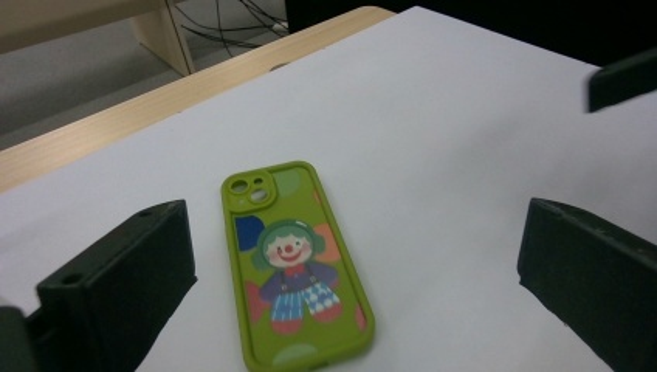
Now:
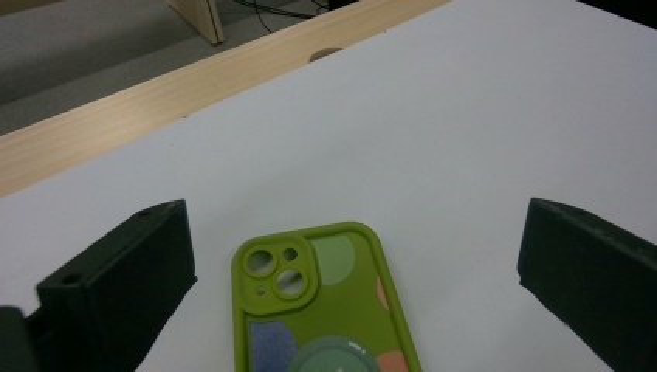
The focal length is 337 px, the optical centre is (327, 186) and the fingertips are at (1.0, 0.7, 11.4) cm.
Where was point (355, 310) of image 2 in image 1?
[301, 206]
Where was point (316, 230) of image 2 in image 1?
[275, 167]
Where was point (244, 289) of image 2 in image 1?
[229, 200]
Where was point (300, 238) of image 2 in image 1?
[265, 172]
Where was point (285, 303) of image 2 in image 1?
[257, 205]
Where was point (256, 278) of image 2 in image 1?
[237, 194]
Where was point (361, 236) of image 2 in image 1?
[304, 169]
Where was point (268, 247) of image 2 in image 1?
[244, 178]
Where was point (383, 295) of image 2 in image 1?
[318, 198]
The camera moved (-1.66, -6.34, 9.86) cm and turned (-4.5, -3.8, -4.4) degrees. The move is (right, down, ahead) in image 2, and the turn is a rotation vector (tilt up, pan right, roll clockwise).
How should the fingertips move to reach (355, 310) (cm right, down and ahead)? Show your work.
In image 1: (301, 206)
Lens distortion: small
With the camera's turn undone = (301, 206) rotated by (4.5, 3.8, 4.4) degrees = (323, 178)
Parallax in y = 178 − 310 = -132 px
Pixels from centre = 178 − 186 = -8 px
Depth = (focal length × move down − pixels from centre × move ahead) / parallax = (337 × (-6.34) − (-8) × 9.86) / (-132) = (-2136.58 − (-78.88)) / (-132) = -2057.7 / (-132) = 15.6 cm
Right of the camera = (x − centre x) × depth / focal length = (355 − 327) × 15.6 / 337 = 1.3 cm
Down from the camera = (y − centre y) × depth / focal length = (310 − 186) × 15.6 / 337 = 5.7 cm
From the fingertips = (right, down, depth) − fingertips = (1.3, 5.7, 15.6) − (1.0, 0.7, 11.4) = (0.3, 5.0, 4.2) cm
If I closed now, would that point be between the fingertips? no
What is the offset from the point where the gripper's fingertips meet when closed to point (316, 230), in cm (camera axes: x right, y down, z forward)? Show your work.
In image 1: (275, 167)
Lens distortion: small
With the camera's turn undone = (275, 167) rotated by (4.5, 3.8, 4.4) degrees = (300, 137)
Parallax in y = 137 − 230 = -93 px
Pixels from centre = 137 − 186 = -49 px
Depth = (focal length × move down − pixels from centre × move ahead) / parallax = (337 × (-6.34) − (-49) × 9.86) / (-93) = (-2136.58 − (-483.14)) / (-93) = -1653.44 / (-93) = 17.8 cm
Right of the camera = (x − centre x) × depth / focal length = (316 − 327) × 17.8 / 337 = -0.6 cm
Down from the camera = (y − centre y) × depth / focal length = (230 − 186) × 17.8 / 337 = 2.3 cm
From the fingertips = (right, down, depth) − fingertips = (-0.6, 2.3, 17.8) − (1.0, 0.7, 11.4) = (-1.6, 1.6, 6.4) cm
If I closed now, would that point be between the fingertips? no
